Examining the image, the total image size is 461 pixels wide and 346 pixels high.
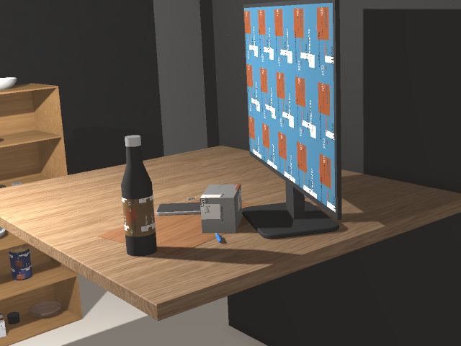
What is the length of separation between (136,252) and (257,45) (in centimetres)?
58.1

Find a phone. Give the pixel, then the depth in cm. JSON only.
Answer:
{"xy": [178, 209], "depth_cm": 161.2}

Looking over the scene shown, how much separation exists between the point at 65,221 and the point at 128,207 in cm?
33.5

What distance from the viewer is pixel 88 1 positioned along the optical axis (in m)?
4.19

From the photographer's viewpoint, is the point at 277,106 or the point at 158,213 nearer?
the point at 277,106

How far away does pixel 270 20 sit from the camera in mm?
1480

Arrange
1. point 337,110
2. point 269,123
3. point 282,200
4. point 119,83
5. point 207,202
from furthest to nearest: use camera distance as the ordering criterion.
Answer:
point 119,83, point 282,200, point 269,123, point 207,202, point 337,110

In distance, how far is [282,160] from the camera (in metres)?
1.50

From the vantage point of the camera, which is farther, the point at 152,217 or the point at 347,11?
the point at 347,11

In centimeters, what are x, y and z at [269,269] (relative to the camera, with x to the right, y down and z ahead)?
(7.0, 17.6, 125.3)

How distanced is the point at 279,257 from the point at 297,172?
0.640ft

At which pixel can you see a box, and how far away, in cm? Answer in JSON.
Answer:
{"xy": [221, 208], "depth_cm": 143.8}

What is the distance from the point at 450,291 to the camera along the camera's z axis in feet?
5.71

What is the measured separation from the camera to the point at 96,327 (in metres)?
2.60

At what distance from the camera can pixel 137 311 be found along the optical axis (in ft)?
8.97

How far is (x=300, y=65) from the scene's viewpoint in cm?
131.3

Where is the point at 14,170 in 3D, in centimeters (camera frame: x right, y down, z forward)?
(-83.1, -1.0, 263.5)

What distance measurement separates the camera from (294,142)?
1.40 m

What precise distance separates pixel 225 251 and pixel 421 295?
721 mm
